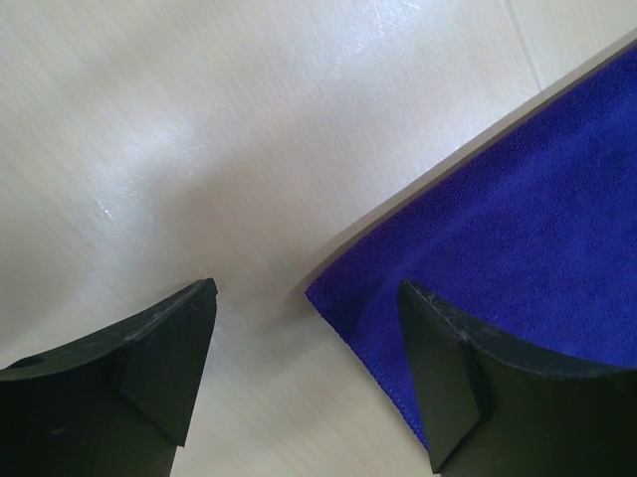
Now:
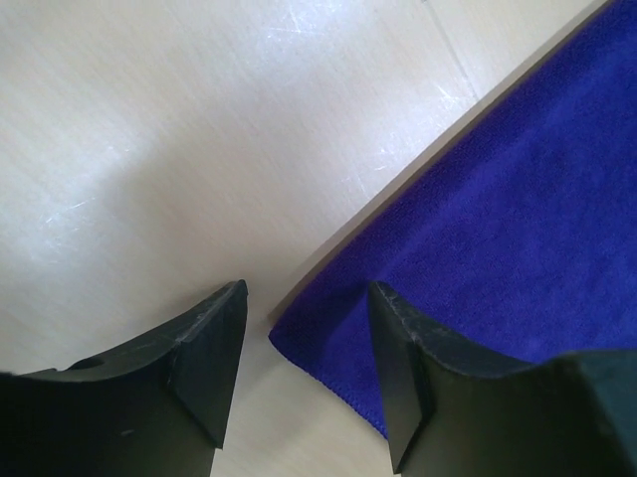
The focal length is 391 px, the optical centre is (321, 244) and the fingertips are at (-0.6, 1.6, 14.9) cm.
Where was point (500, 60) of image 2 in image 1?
[569, 54]
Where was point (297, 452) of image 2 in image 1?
[323, 425]
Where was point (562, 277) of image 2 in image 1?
[609, 285]
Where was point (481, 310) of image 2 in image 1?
[518, 304]
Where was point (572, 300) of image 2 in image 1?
[616, 312]
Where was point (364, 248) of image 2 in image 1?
[409, 219]
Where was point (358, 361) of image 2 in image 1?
[387, 333]
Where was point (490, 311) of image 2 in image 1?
[527, 307]
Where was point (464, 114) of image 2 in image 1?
[525, 102]
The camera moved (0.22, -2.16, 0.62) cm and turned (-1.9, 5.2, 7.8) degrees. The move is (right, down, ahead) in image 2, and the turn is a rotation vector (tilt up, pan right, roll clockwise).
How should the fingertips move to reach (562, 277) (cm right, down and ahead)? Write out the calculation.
Match in image 1: (609, 285)
Lens distortion: small
Without the rotation = (609, 285) rotated by (1.9, -5.2, -7.8) degrees = (559, 235)
Disparity in y = 235 - 277 = -42 px
Pixels from centre = 235 - 244 = -9 px
Depth = (focal length * move down - pixels from centre * move ahead) / disparity = (391 * (-2.16) - (-9) * 0.62) / (-42) = (-844.56 - (-5.58)) / (-42) = -838.98 / (-42) = 20.0 cm
Right of the camera ~ 12.5 cm
Down from the camera ~ 1.7 cm
From the fingertips = (right, down, depth) - fingertips = (12.5, 1.7, 20.0) - (-0.6, 1.6, 14.9) = (13.1, 0.1, 5.1) cm
Would the fingertips close on that exact spot? no
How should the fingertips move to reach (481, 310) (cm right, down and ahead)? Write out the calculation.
Match in image 1: (518, 304)
Lens distortion: small
Without the rotation = (518, 304) rotated by (1.9, -5.2, -7.8) degrees = (480, 265)
Disparity in y = 265 - 310 = -45 px
Pixels from centre = 265 - 244 = 21 px
Depth = (focal length * move down - pixels from centre * move ahead) / disparity = (391 * (-2.16) - 21 * 0.62) / (-45) = (-844.56 - 13.02) / (-45) = -857.58 / (-45) = 19.1 cm
Right of the camera = (x - centre x) * depth / focal length = (481 - 321) * 19.1 / 391 = 7.8 cm
Down from the camera = (y - centre y) * depth / focal length = (310 - 244) * 19.1 / 391 = 3.2 cm
From the fingertips = (right, down, depth) - fingertips = (7.8, 3.2, 19.1) - (-0.6, 1.6, 14.9) = (8.4, 1.6, 4.2) cm
Would the fingertips close on that exact spot? no
